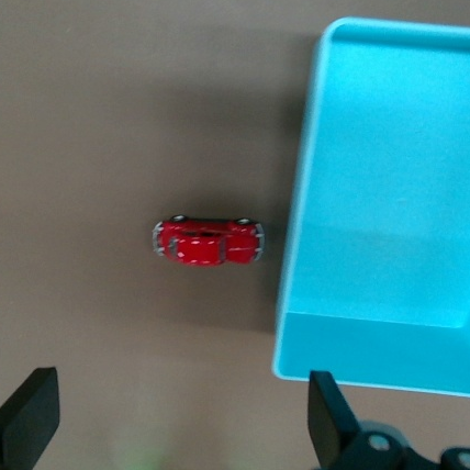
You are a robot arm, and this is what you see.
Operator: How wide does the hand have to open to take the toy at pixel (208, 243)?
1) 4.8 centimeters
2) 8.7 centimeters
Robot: 1)
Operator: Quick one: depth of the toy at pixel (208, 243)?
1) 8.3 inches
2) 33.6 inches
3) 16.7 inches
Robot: 3)
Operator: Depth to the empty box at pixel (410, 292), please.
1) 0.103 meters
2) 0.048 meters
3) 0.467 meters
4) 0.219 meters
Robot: 3)
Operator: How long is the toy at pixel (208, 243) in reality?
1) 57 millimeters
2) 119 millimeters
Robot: 2)
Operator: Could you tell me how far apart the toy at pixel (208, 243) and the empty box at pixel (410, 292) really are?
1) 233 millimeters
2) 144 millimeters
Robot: 1)
